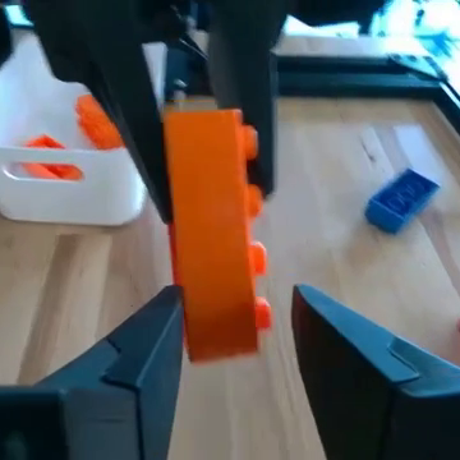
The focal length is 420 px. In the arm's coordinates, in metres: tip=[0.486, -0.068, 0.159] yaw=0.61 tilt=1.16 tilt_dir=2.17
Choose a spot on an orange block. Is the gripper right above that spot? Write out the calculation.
Orange block: pixel (217, 260)
Spot straight below the gripper: (240, 303)
Offset right in the image ~ -0.006 m
Offset up in the image ~ 0.009 m
Image right, in the arm's axes = (cos(yaw), sin(yaw)) = (cos(0.61), sin(0.61)) = (0.820, 0.573)
Image up, in the arm's axes = (-sin(yaw), cos(yaw)) = (-0.573, 0.820)
Move = offset right * image right + offset up * image up = -0.006 * (0.820, 0.573) + 0.009 * (-0.573, 0.820) = (-0.010, 0.004) m
New position = tip + move = (0.486, -0.068) + (-0.010, 0.004) = (0.476, -0.064) m
Distance to move = sqrt((-0.010)**2 + 0.004**2) = 0.011 m
Lined up (within 0.02 m)? 0.011 < 0.02, so yes
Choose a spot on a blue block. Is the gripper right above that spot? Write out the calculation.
Blue block: pixel (403, 197)
Spot straight below the gripper: (240, 303)
Offset right in the image ~ 0.170 m
Offset up in the image ~ 0.215 m
Image right, in the arm's axes = (cos(yaw), sin(yaw)) = (cos(0.61), sin(0.61)) = (0.820, 0.573)
Image up, in the arm's axes = (-sin(yaw), cos(yaw)) = (-0.573, 0.820)
Move = offset right * image right + offset up * image up = 0.170 * (0.820, 0.573) + 0.215 * (-0.573, 0.820) = (0.016, 0.274) m
New position = tip + move = (0.486, -0.068) + (0.016, 0.274) = (0.502, 0.206) m
Distance to move = sqrt(0.016**2 + 0.274**2) = 0.274 m
Lined up (within 0.02 m)? 0.274 >= 0.02, so no
